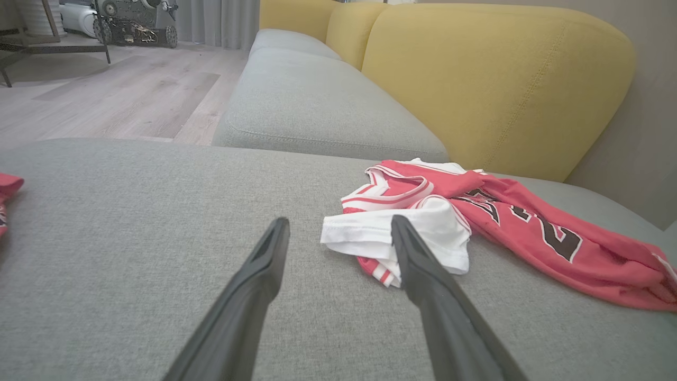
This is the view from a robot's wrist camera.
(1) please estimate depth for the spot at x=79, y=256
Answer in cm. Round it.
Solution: 18 cm
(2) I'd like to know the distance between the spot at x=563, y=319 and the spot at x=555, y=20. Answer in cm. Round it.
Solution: 59 cm
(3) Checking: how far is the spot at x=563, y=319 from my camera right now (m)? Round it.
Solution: 0.21 m
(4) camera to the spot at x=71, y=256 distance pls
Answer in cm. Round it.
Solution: 17 cm
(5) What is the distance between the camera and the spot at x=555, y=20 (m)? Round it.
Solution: 0.49 m
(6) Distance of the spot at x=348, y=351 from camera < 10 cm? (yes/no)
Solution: no
